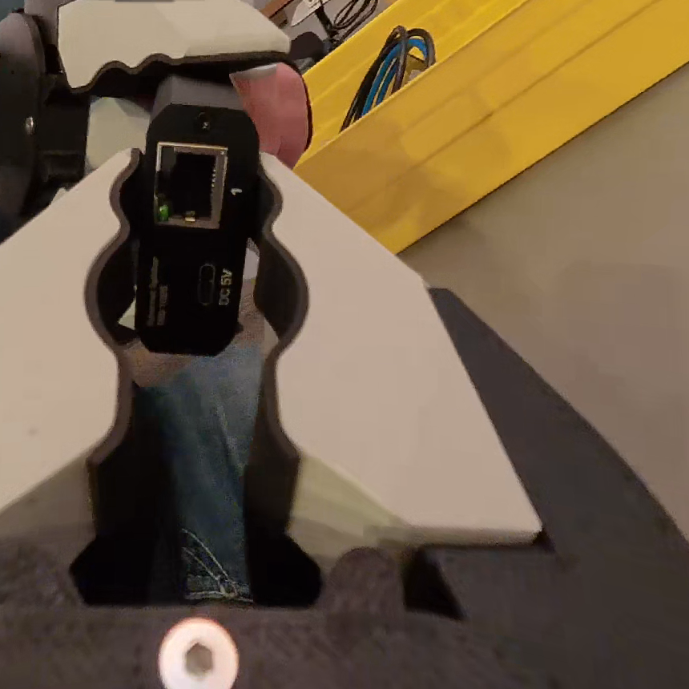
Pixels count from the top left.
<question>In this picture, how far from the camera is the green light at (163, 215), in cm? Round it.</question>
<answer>11cm</answer>
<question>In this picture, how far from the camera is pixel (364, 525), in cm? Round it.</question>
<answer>7cm</answer>
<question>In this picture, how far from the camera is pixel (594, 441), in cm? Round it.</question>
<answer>8cm</answer>
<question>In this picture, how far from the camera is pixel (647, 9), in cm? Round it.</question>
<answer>40cm</answer>
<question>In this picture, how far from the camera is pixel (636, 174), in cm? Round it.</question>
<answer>40cm</answer>
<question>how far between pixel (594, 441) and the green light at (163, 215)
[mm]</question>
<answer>75mm</answer>
